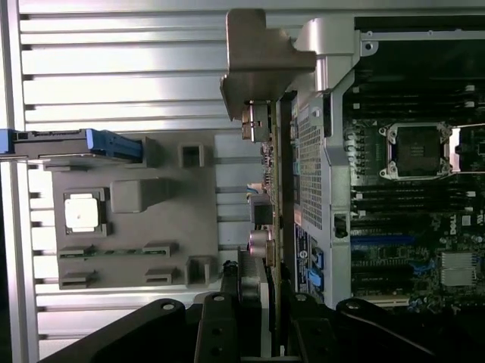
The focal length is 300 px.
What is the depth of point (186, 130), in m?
0.40
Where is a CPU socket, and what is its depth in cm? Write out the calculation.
Location: (418, 147)
Edges: (387, 152), (449, 151)
Size in the image = √((449 - 387)² + (152 - 151)²) = 62 px
Physical size ≈ 8.2 cm
Depth = focal length × physical size / size in the image = 300 × 8.2 / 62 = 39.7 cm
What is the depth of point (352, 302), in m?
0.10
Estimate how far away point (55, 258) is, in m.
0.41
